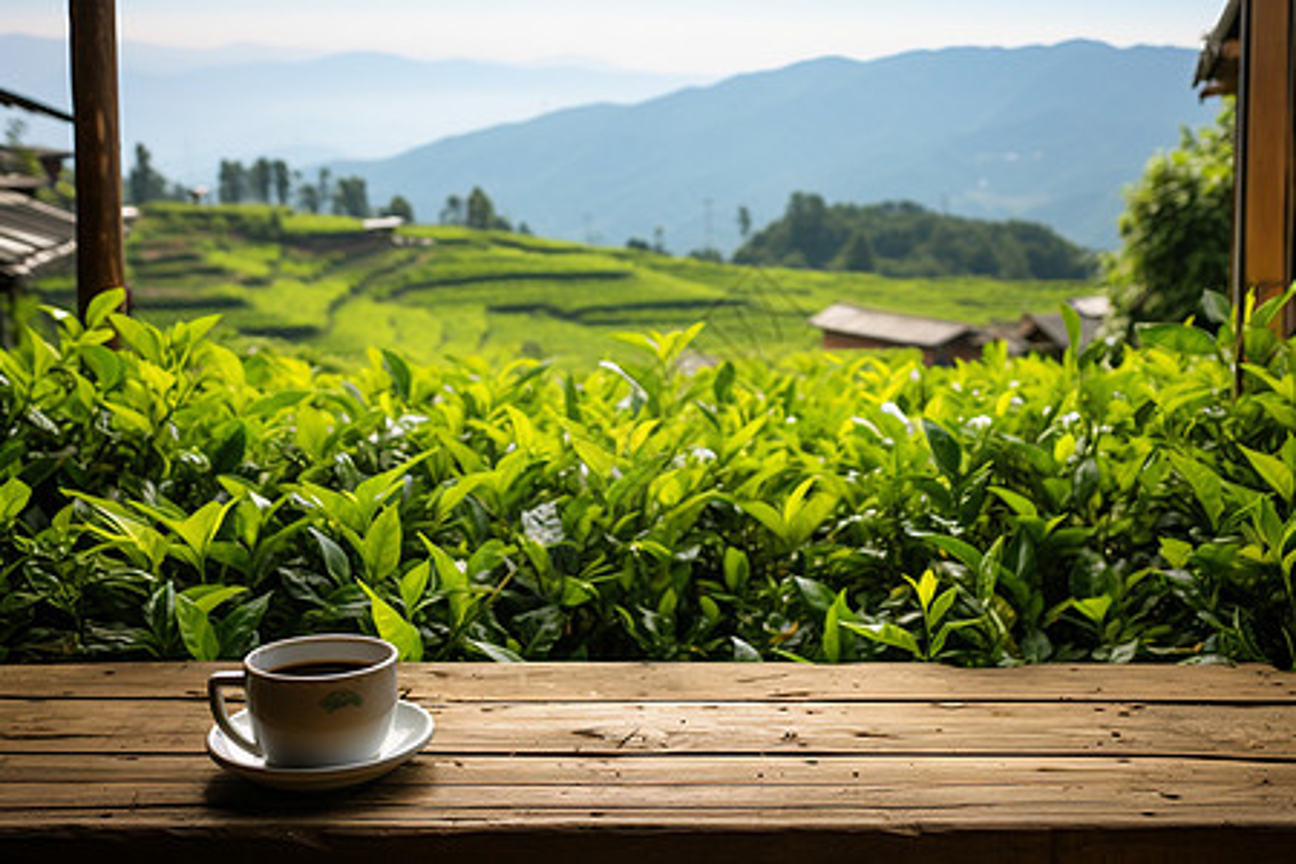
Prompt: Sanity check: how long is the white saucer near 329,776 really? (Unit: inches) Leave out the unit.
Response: 5.4

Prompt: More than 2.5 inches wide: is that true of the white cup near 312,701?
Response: yes

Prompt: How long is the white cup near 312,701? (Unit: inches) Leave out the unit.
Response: 4.8

